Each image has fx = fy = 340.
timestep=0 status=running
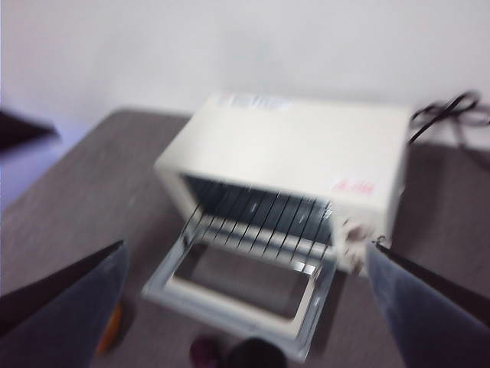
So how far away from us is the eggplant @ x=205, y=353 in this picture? The depth is 515 millimetres.
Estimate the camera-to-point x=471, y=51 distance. Approximately 591 millimetres.
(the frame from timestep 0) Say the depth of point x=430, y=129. 727 millimetres.
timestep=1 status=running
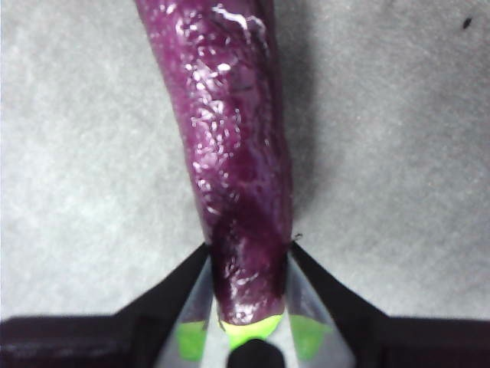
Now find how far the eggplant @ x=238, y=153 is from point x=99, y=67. My estimate is 79 millimetres.
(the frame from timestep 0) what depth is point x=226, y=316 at That's 536 millimetres.
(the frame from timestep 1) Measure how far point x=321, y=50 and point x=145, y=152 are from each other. I get 80 millimetres.
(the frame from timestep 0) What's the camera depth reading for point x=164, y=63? It's about 914 millimetres away.
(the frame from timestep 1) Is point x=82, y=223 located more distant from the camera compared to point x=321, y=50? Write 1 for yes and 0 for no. 1
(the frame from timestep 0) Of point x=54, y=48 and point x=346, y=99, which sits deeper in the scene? Farther: point x=54, y=48
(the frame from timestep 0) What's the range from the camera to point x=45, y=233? Estimated at 785 millimetres.
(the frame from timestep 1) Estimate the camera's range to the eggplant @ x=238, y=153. Depth: 99 millimetres.
